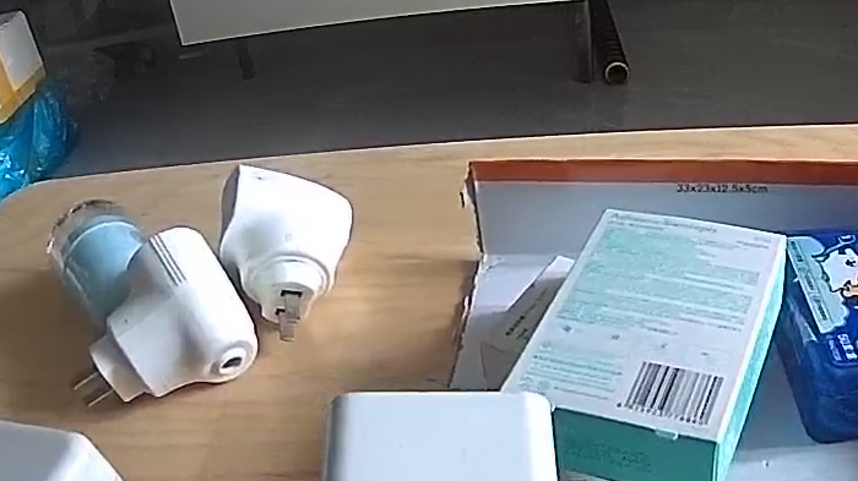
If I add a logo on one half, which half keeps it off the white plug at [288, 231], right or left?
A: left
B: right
B
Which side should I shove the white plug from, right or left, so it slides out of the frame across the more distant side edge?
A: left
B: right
A
